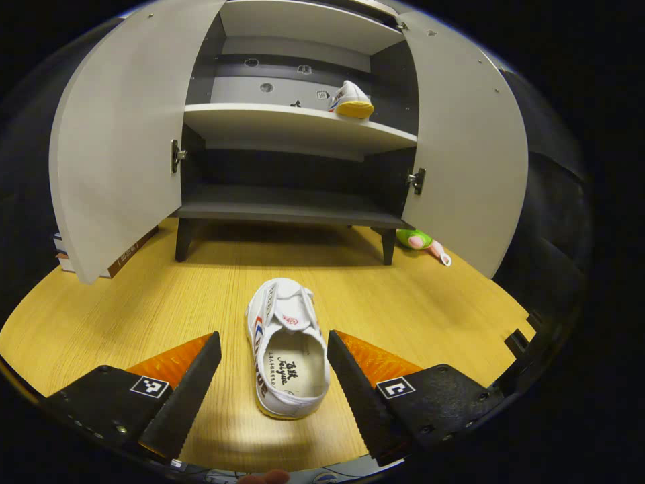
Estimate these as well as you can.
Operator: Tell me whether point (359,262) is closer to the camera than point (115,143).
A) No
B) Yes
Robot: A
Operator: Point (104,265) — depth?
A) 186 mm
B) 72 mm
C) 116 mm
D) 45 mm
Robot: C
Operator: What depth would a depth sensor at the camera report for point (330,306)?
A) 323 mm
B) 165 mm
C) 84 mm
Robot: A
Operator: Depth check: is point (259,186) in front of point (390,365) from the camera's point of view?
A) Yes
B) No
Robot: B
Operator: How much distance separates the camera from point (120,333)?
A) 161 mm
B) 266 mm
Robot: A
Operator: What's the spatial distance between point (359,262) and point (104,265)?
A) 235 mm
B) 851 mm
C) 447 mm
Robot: C
